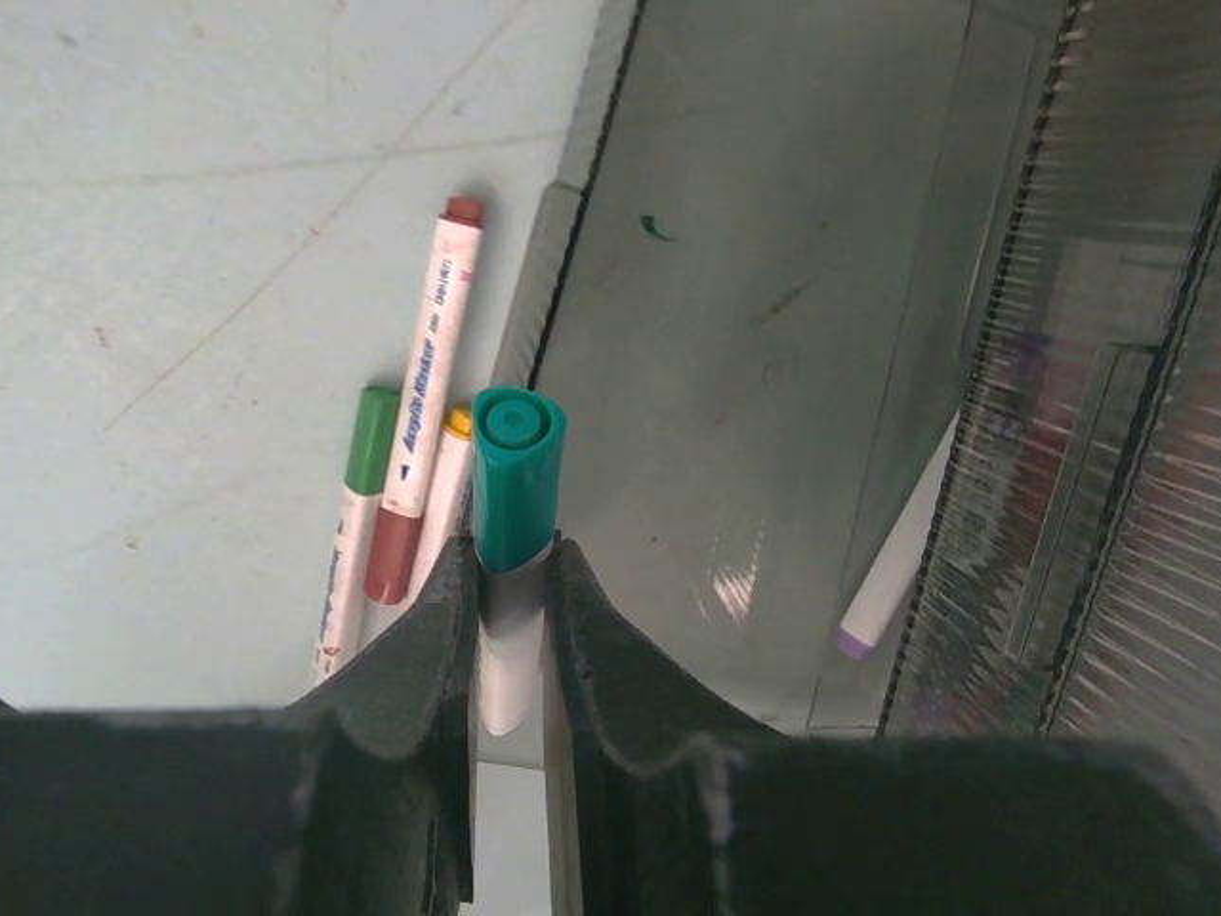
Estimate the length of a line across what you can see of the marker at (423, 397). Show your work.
Real size ~ 12.3 cm
Endpoints: (382, 603), (464, 198)
Size in the image = sqrt((464 - 382)**2 + (603 - 198)**2) = 413 px
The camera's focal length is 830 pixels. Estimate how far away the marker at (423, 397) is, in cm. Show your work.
Depth = focal length * real size / size in the image = 830 * 12.3 / 413 = 24.7 cm
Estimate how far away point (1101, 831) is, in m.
0.031
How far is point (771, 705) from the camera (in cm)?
29.5
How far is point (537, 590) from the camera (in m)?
0.125
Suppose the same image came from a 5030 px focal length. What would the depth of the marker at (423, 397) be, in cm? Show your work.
Depth = focal length * real size / size in the image = 5030 * 12.3 / 413 = 149.8 cm
